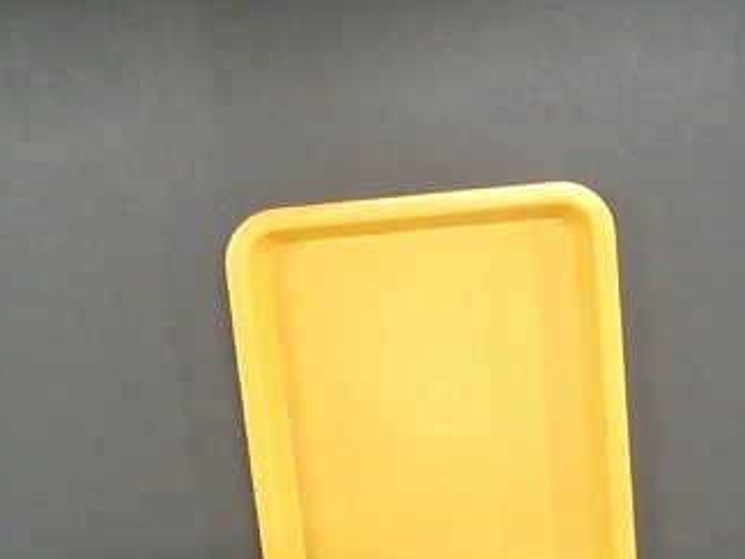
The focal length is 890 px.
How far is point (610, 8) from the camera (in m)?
0.61
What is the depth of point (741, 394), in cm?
65.0
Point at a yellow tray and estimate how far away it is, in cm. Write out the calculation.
Location: (433, 369)
Edges: (248, 444), (624, 410)
Span in pixels = sqrt((624 - 248)^2 + (444 - 410)^2) = 378 px
Physical span ≈ 26.5 cm
Distance = focal length * physical span / span in pixels = 890 * 26.5 / 378 = 62.4 cm
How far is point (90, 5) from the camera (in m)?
0.61
